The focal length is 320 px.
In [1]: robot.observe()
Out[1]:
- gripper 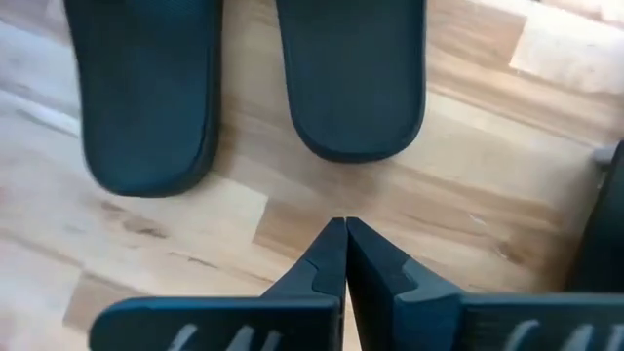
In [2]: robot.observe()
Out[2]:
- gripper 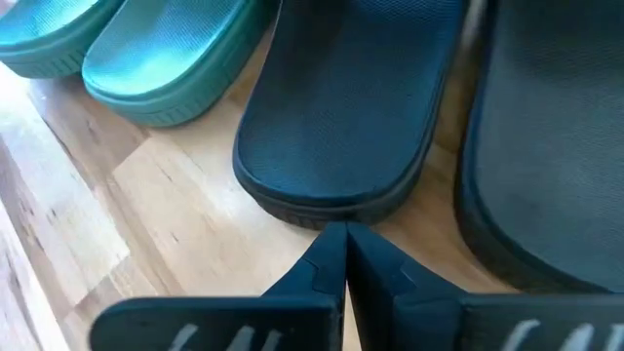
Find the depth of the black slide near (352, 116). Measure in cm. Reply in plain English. Somewhere near 12.0 centimeters.
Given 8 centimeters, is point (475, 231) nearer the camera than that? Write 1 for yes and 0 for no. 0
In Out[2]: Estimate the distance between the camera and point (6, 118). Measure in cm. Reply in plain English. It's about 21.5 centimeters away.
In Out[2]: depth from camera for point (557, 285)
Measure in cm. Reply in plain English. Looks like 8.8 centimeters.
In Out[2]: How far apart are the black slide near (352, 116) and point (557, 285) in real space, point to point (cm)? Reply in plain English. 8.3 centimeters
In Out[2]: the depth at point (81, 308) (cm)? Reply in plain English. Somewhere near 14.5 centimeters.
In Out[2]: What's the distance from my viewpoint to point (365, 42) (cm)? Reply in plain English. Point (365, 42) sits about 13.5 centimeters away.
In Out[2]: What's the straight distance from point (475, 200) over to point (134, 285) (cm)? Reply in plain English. Best guess: 14.8 centimeters.
